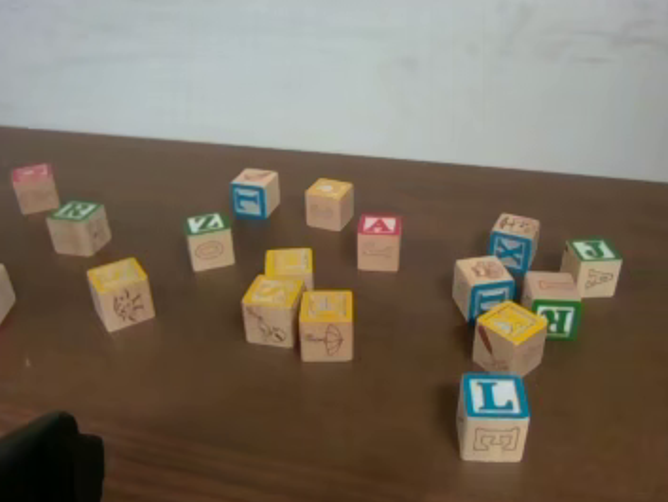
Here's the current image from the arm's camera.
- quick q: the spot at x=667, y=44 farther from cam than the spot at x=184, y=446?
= Yes
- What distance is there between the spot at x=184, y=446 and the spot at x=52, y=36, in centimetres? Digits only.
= 51.1
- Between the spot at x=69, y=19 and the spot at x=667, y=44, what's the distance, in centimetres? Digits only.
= 57.9
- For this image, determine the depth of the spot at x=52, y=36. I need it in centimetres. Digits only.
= 65.4
